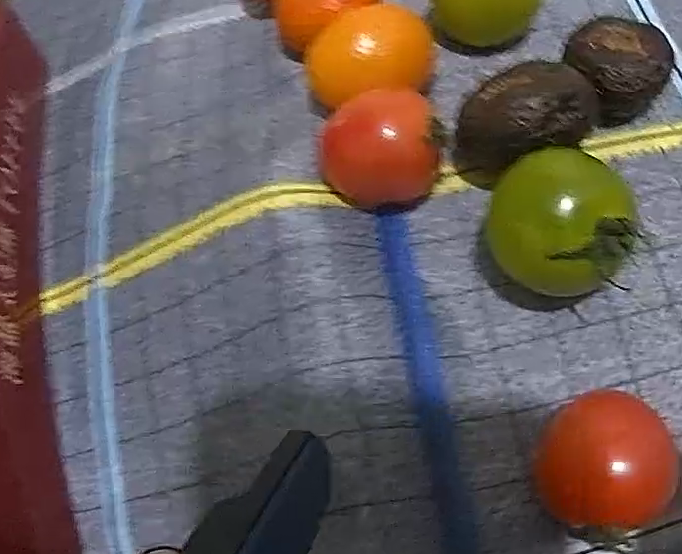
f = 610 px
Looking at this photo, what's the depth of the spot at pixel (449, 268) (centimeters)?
about 16.1 cm
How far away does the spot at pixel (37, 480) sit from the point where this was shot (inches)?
about 5.9 in
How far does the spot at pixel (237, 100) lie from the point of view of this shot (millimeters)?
about 207 mm
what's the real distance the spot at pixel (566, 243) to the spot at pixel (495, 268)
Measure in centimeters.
about 3.4 cm
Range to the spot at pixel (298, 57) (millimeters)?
about 208 mm
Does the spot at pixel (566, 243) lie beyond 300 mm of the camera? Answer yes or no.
no
